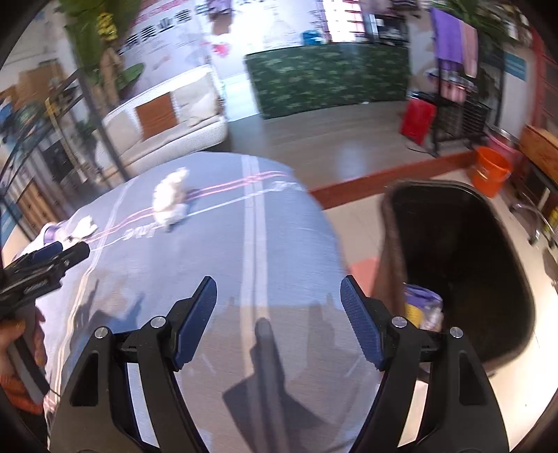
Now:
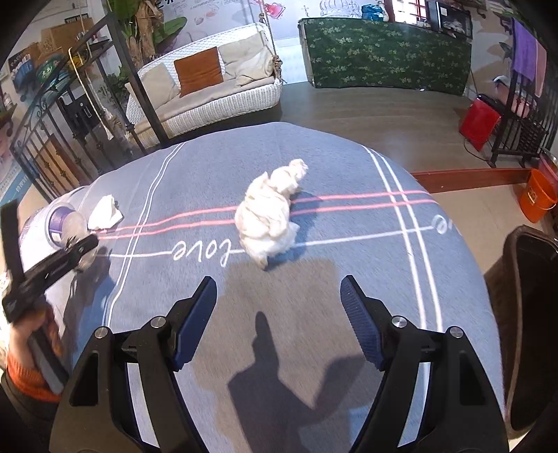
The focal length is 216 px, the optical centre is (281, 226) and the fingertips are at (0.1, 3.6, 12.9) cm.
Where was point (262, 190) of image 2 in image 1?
[161, 186]
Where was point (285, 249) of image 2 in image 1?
[179, 218]
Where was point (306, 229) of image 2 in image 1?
[192, 207]
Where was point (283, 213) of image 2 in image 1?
[172, 195]
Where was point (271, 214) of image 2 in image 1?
[165, 197]
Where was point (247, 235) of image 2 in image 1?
[155, 211]
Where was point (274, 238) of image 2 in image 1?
[168, 209]
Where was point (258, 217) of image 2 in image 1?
[159, 200]
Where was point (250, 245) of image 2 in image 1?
[158, 216]
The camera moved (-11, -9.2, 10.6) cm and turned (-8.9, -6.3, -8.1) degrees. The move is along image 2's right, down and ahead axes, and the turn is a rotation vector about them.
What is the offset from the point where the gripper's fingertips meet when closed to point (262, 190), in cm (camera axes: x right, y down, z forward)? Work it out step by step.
Same point in image 1: (161, 186)
Lens distortion: too large to triangulate
Estimated depth ≈ 16.0 cm
Right of the camera = (x − centre x) × depth / focal length = (262 − 281) × 16.0 / 216 = -1.4 cm
Down from the camera = (y − centre y) × depth / focal length = (190 − 226) × 16.0 / 216 = -2.7 cm
Offset = (right, down, depth) − fingertips = (-1.4, -2.7, 16.0) − (0.1, 3.6, 12.9) = (-1.5, -6.3, 3.1) cm
Between the fingers? no
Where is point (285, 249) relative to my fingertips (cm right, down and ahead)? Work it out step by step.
Same point in image 1: (179, 218)
Lens distortion: too large to triangulate
Estimated depth ≈ 17.6 cm
Right of the camera = (x − centre x) × depth / focal length = (285 − 281) × 17.6 / 216 = 0.3 cm
Down from the camera = (y − centre y) × depth / focal length = (249 − 226) × 17.6 / 216 = 1.9 cm
Offset = (right, down, depth) − fingertips = (0.3, 1.9, 17.6) − (0.1, 3.6, 12.9) = (0.2, -1.7, 4.7) cm
Between the fingers? no
